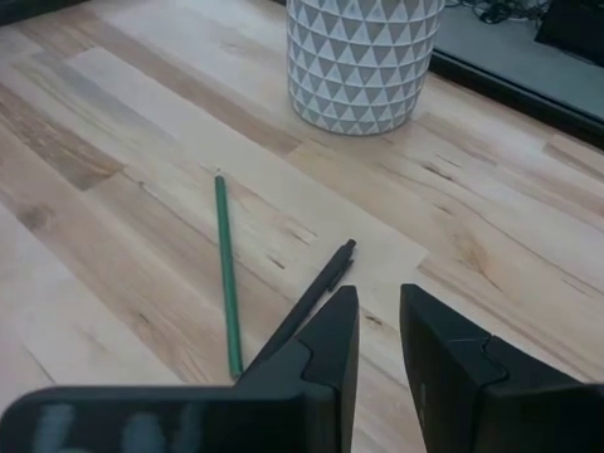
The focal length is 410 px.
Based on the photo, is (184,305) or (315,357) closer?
(315,357)

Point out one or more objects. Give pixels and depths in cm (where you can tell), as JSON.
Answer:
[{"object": "black pen", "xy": [310, 302]}, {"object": "desk", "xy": [540, 253], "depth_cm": 29.8}]

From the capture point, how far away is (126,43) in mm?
480

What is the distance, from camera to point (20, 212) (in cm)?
31.8

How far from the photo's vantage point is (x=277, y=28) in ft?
1.704

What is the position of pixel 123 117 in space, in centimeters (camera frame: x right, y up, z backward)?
(-16.3, 10.0, -39.2)

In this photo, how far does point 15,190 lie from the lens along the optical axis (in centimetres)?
33.1

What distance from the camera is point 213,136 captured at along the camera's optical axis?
37.8 cm

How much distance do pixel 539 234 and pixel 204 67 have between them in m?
0.373

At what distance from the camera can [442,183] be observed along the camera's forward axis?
0.346 meters

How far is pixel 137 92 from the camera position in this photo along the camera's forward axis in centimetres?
42.0

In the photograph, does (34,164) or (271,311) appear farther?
(34,164)

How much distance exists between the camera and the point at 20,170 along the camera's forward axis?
0.346 m

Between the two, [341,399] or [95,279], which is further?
[95,279]

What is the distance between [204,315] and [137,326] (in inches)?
1.56

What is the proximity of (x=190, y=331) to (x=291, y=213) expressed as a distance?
115 mm

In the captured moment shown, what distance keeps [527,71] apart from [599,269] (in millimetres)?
2353

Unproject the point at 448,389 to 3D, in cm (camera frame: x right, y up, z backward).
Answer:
(2.6, -2.9, -6.9)
